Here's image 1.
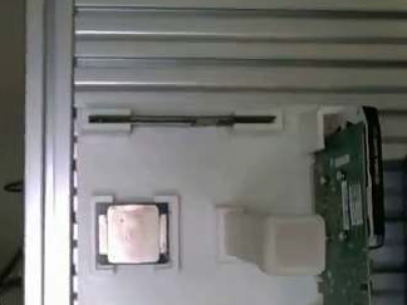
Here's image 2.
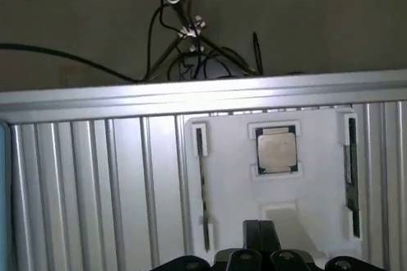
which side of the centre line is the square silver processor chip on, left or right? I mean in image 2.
right

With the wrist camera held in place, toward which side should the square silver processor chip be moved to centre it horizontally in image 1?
right

